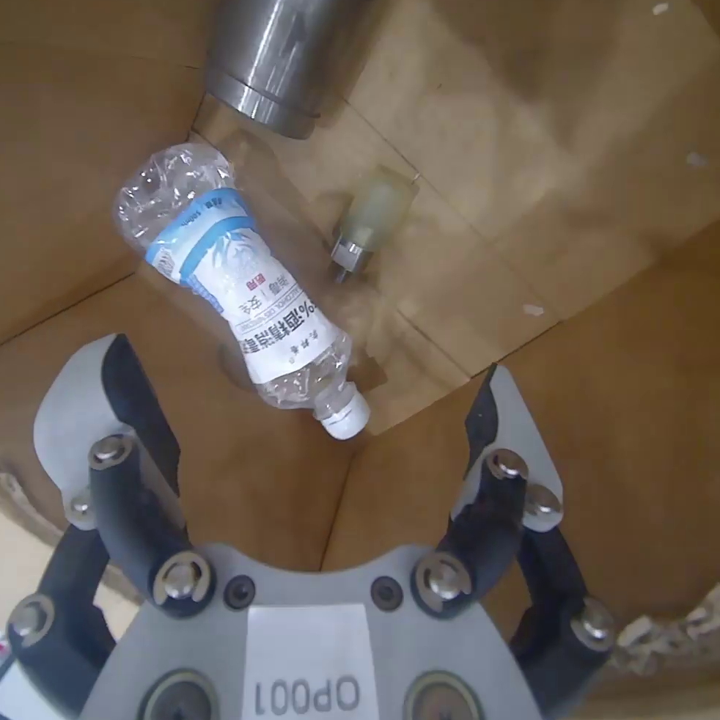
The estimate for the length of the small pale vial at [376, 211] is 6 cm.
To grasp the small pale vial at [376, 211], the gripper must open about 3 cm.
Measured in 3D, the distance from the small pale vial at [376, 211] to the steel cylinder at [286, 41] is 8 cm.
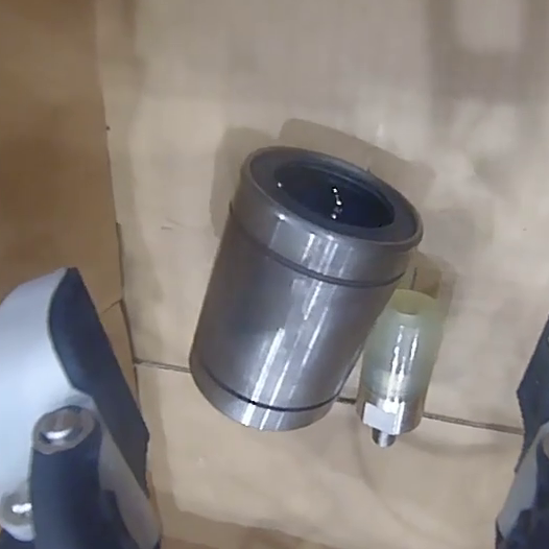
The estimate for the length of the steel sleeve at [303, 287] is 8 cm.
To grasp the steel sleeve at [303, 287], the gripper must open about 5 cm.
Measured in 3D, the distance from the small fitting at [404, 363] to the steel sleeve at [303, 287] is 6 cm.
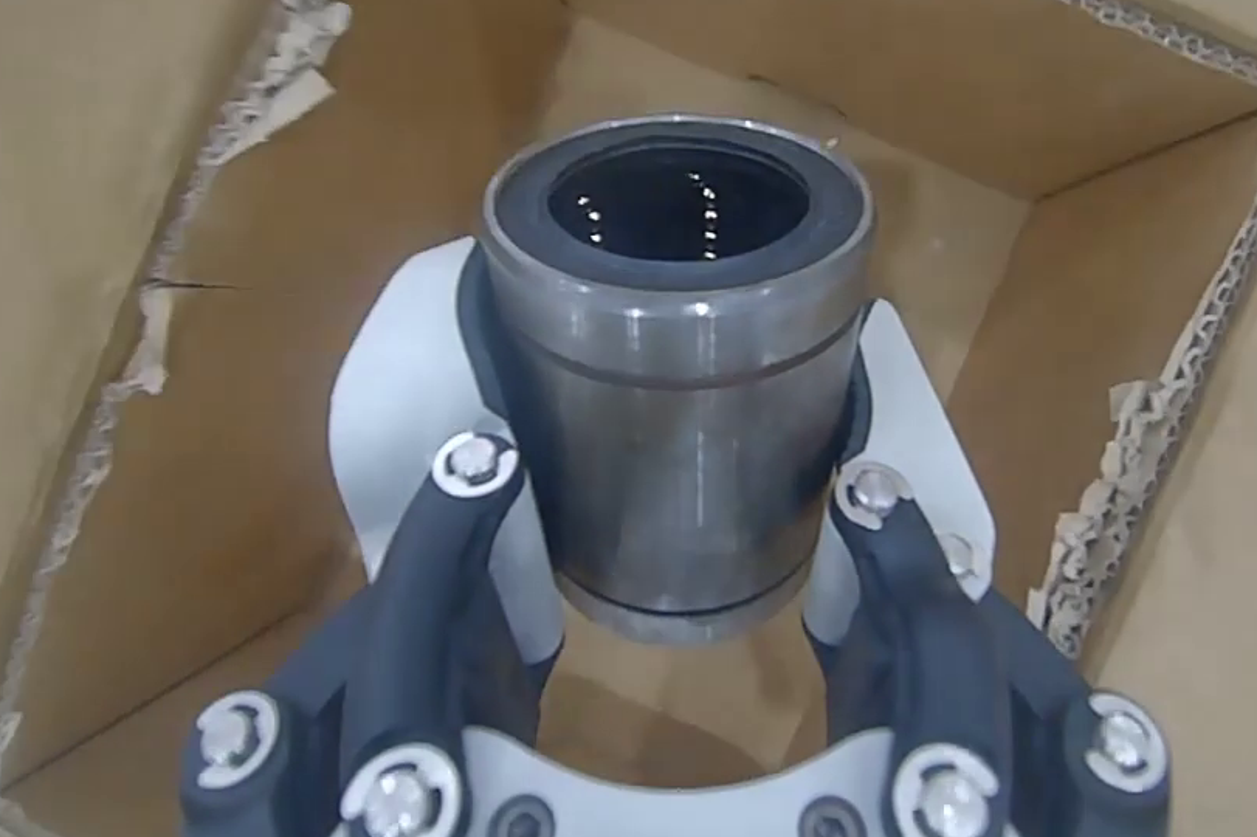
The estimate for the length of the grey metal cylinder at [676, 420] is 8 cm.
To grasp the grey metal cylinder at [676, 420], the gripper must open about 5 cm.
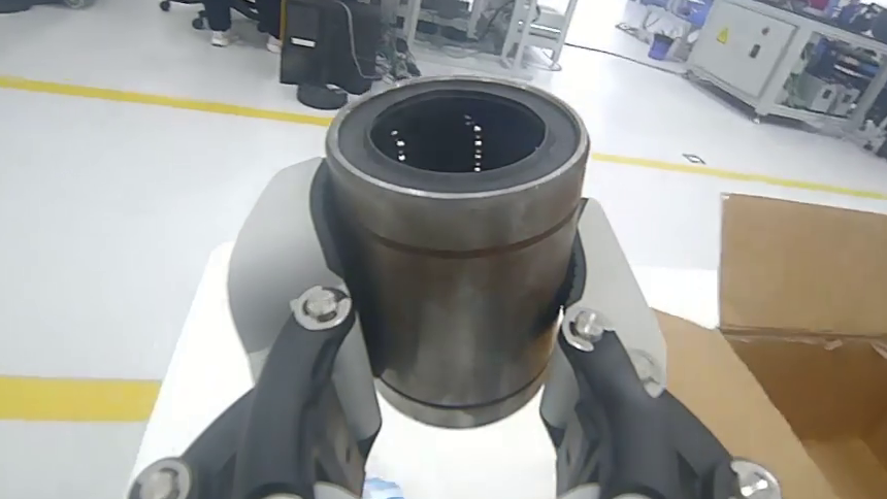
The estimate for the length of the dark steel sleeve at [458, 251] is 8 cm.
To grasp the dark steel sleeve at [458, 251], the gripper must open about 5 cm.
